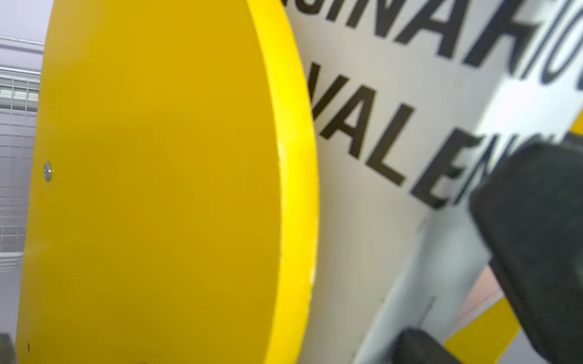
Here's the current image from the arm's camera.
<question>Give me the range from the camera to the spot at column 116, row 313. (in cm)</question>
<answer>Approx. 14.2cm</answer>
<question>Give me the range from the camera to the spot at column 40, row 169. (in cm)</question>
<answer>Approx. 20.8cm</answer>
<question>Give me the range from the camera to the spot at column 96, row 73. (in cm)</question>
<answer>Approx. 14.3cm</answer>
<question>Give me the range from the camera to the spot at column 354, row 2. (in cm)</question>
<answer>Approx. 8.6cm</answer>
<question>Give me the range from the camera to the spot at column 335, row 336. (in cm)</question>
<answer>Approx. 9.6cm</answer>
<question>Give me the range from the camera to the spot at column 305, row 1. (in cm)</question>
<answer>Approx. 9.6cm</answer>
